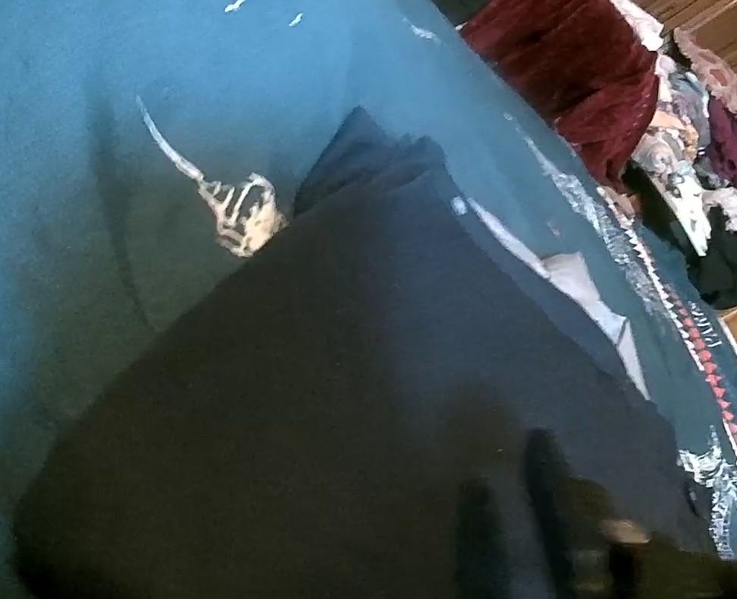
the point at (73, 157) camera depth:
9.5cm
depth reading for the point at (179, 57):
14.6cm
larger camera distance the point at (722, 301) or the point at (439, 42):
the point at (722, 301)
extra camera distance the point at (510, 33) compared to the point at (580, 511):
108.0cm
